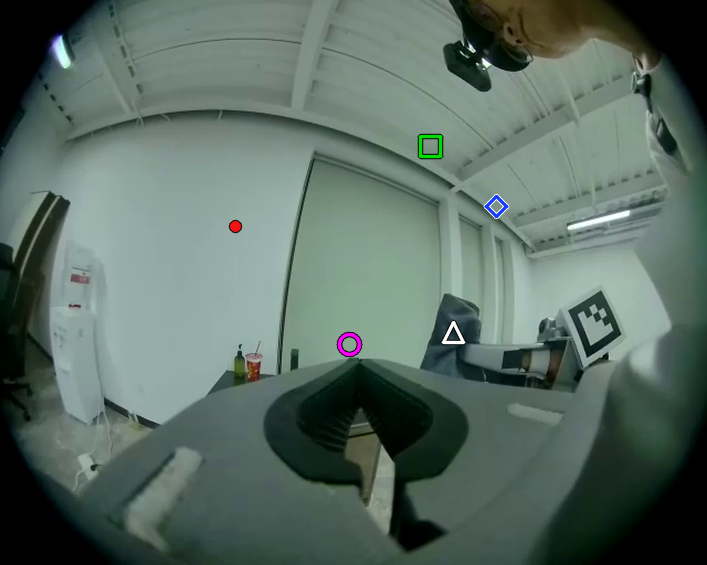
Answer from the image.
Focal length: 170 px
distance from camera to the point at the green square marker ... 4.3 feet
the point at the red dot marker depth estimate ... 3.0 feet
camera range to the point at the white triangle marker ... 0.6 feet
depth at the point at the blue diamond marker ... 6.0 feet
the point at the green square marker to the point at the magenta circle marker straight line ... 6.6 feet
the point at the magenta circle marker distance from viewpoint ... 4.2 feet
